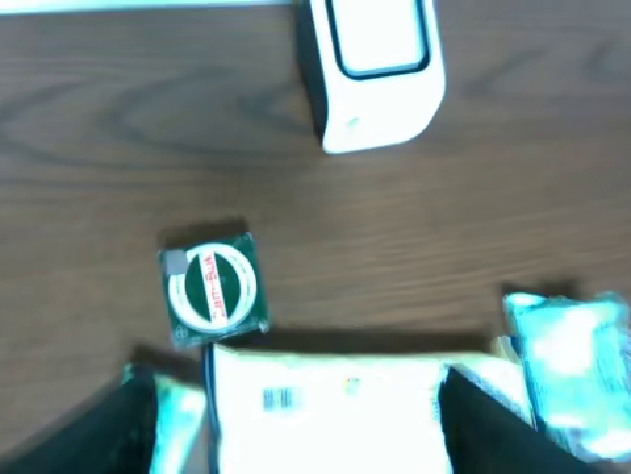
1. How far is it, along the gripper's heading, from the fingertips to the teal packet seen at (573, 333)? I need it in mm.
approx. 168 millimetres
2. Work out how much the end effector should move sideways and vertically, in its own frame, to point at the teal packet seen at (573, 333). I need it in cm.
19.7 centimetres to the right / 12.0 centimetres down
